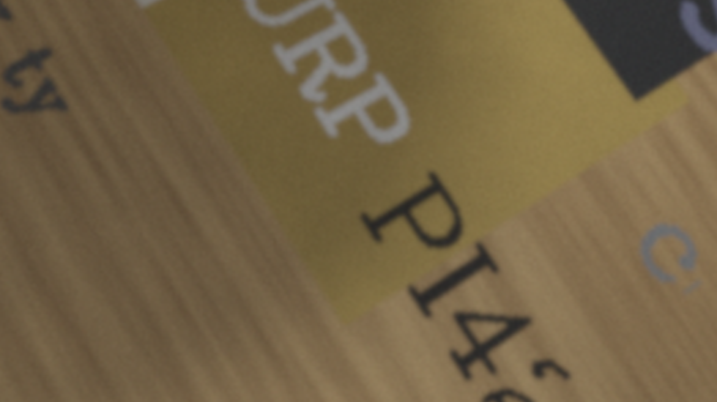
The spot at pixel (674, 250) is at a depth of 25.1 centimetres.
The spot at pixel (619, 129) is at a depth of 25.5 centimetres.
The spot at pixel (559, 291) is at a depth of 24.3 centimetres.
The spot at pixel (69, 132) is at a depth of 22.9 centimetres.
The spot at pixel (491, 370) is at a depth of 23.6 centimetres.
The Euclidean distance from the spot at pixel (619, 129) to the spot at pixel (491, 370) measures 6.1 centimetres.
